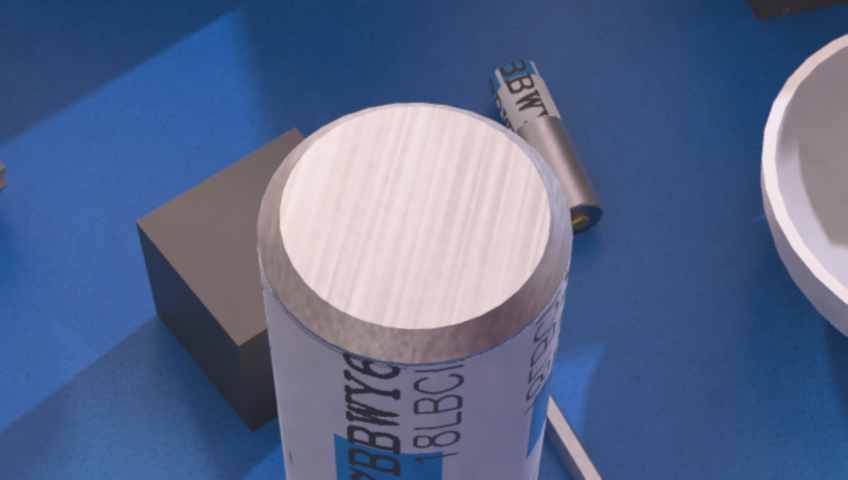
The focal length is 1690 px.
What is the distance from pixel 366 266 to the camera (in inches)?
10.85

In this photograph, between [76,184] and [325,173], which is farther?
[76,184]

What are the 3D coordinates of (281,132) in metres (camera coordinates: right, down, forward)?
(-0.039, -0.029, 0.459)

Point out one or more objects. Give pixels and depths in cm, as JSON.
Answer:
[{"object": "battery", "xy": [547, 135], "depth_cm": 44.2}]

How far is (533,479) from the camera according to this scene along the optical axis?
34.2cm

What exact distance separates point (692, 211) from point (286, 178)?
186 millimetres

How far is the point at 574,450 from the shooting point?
0.400 m

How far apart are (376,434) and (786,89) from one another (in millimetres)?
174

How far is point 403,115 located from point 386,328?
43 mm

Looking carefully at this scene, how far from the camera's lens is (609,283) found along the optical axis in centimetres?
43.3

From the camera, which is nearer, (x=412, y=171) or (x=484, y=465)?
(x=412, y=171)

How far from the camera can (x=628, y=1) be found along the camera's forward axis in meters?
0.487

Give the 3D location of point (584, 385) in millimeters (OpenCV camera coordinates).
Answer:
(39, 36, 417)

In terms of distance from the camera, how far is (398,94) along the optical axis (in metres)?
0.467

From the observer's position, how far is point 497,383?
28.4cm

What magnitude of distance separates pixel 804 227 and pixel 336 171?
0.597 ft

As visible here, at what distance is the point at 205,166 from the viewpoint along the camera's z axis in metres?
0.452

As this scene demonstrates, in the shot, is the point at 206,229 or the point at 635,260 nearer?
the point at 206,229
